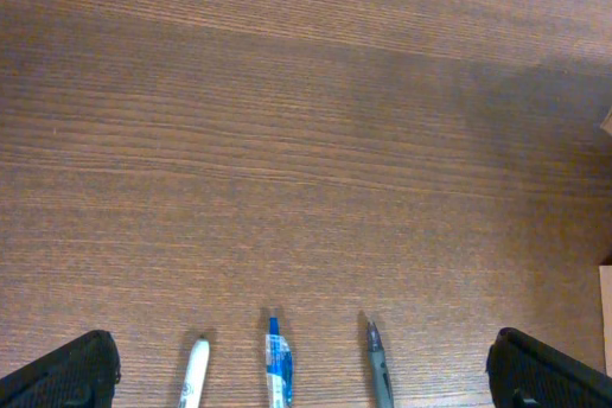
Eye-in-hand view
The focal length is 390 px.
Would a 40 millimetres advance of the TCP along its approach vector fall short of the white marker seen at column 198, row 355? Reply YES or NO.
YES

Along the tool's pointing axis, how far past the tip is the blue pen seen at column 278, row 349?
10.5 centimetres

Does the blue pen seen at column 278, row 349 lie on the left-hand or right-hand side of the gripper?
Left

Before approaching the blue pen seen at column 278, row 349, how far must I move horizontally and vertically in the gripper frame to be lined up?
Left: 1.8 centimetres and down: 10.6 centimetres

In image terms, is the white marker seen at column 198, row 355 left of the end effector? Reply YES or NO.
YES

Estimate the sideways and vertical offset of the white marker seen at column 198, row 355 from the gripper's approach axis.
Left: 6.6 centimetres and down: 10.6 centimetres

